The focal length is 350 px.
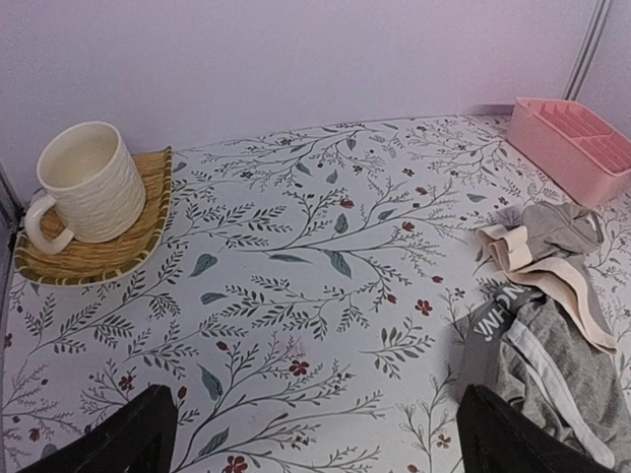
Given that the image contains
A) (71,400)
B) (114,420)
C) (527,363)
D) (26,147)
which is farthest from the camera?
(26,147)

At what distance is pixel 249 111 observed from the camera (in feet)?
1.465

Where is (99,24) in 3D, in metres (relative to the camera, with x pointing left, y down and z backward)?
(0.238, -0.232, -0.280)

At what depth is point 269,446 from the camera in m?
0.211

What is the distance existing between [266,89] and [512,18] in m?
0.481

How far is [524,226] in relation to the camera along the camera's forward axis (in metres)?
0.326

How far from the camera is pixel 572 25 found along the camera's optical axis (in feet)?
1.781

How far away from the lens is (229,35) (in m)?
0.359

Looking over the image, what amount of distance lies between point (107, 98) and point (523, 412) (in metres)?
0.529

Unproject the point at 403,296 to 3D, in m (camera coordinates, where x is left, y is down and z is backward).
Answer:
(-0.082, 0.056, -0.311)

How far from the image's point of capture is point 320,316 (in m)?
0.291

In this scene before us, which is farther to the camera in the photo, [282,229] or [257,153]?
[257,153]

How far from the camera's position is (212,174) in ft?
1.350

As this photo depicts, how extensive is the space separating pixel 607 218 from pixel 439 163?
32.4 centimetres

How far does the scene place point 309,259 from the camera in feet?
1.092

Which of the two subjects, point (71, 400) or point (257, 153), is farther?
point (257, 153)

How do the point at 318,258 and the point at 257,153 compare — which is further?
the point at 257,153

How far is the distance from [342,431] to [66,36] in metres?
0.468

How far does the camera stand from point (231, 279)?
308 mm

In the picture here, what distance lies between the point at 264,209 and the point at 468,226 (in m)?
0.241

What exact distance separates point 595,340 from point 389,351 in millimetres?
206

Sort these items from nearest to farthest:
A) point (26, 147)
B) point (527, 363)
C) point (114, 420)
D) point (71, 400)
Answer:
1. point (114, 420)
2. point (71, 400)
3. point (527, 363)
4. point (26, 147)

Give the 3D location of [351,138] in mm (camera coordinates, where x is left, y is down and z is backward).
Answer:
(-53, -145, -497)
